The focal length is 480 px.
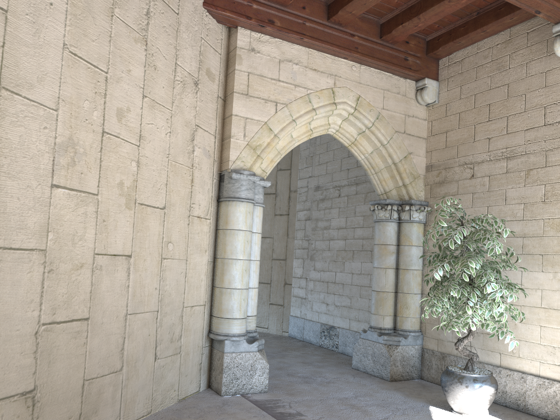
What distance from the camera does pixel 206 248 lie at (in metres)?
3.84

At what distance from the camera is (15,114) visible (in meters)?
2.14

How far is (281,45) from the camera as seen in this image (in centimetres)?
412

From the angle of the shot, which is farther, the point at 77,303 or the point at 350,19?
the point at 350,19

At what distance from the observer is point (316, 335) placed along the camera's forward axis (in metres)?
6.32

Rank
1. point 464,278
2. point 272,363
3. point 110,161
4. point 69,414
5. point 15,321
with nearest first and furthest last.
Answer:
point 15,321
point 69,414
point 110,161
point 464,278
point 272,363

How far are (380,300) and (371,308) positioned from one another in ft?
0.49

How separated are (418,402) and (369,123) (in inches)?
98.0

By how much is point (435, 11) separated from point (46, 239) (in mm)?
3411

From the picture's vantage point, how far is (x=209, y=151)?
150 inches

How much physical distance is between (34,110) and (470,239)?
2907 mm

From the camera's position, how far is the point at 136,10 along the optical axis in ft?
9.53

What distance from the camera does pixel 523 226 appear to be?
3.89 meters

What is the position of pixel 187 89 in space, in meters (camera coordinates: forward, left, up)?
(3.49, 0.66, 1.03)

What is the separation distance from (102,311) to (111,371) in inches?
14.6

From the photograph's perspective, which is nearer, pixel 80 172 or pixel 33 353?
pixel 33 353

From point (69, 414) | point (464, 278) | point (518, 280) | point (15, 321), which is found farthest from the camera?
point (518, 280)

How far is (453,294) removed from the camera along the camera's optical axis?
336 centimetres

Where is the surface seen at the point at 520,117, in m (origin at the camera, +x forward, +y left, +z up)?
(3.99, -1.99, 0.95)

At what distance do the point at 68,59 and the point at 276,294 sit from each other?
515 cm

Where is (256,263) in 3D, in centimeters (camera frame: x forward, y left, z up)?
(407, 20, -26)

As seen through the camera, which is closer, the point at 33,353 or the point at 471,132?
the point at 33,353

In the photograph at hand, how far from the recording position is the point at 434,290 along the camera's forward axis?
360cm
